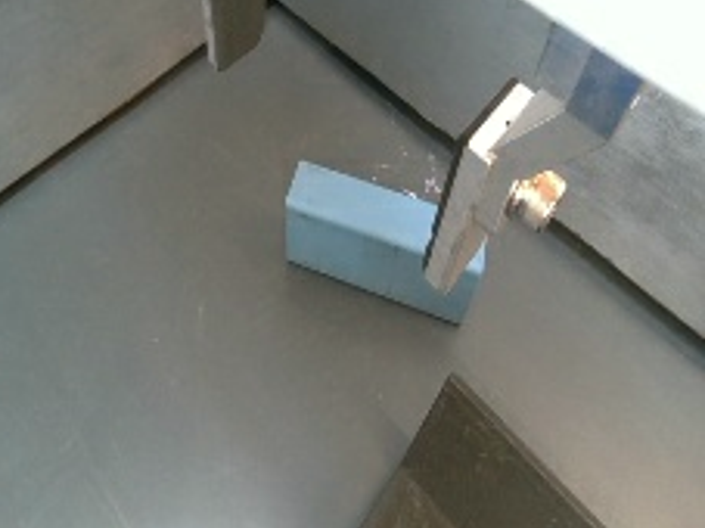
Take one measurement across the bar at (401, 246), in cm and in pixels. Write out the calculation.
Real size ≈ 9.9 cm
Opposite edges: (286, 203), (481, 277)
Apparent size = √((481 − 286)² + (277 − 203)²) = 209 px
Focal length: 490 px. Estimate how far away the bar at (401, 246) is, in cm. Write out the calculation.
Distance = focal length × real size / apparent size = 490 × 9.9 / 209 = 23.2 cm
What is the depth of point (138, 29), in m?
0.333
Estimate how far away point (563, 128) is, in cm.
9.5
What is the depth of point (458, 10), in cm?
31.3
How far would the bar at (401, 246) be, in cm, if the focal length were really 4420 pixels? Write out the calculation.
Distance = focal length × real size / apparent size = 4420 × 9.9 / 209 = 209.4 cm
